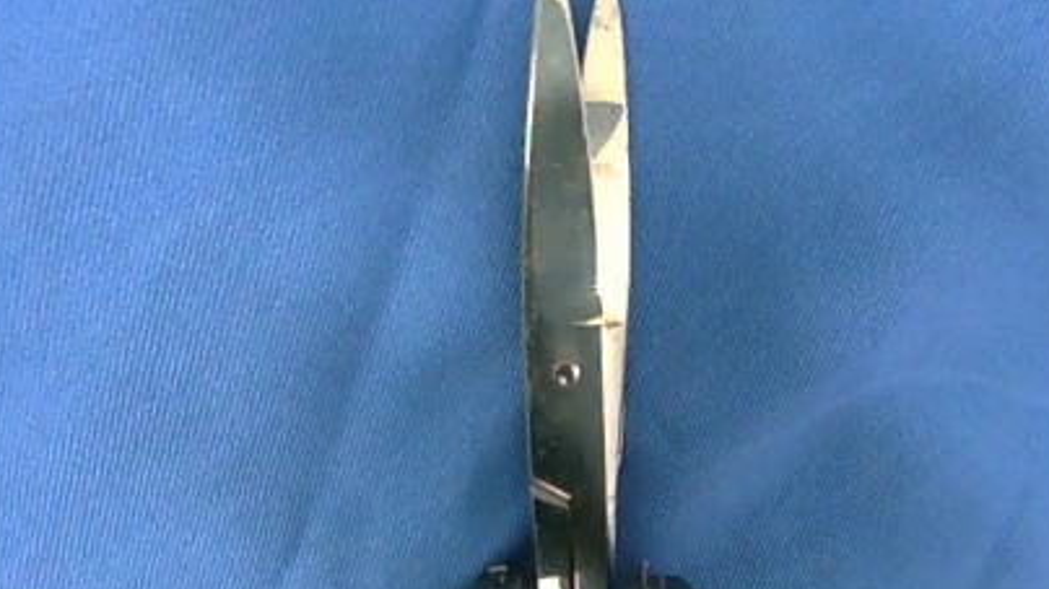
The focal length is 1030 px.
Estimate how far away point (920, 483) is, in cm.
15.0
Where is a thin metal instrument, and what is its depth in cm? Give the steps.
Pixel: (577, 201)
Opposite edges: (527, 409), (621, 410)
Apparent size = √((621 − 527)² + (410 − 409)²) = 94 px
True size ≈ 1.2 cm
Distance = focal length × true size / apparent size = 1030 × 1.2 / 94 = 13.1 cm
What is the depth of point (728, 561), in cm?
15.0
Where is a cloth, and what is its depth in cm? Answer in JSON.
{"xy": [1021, 408], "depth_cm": 14.7}
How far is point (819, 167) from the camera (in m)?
0.126
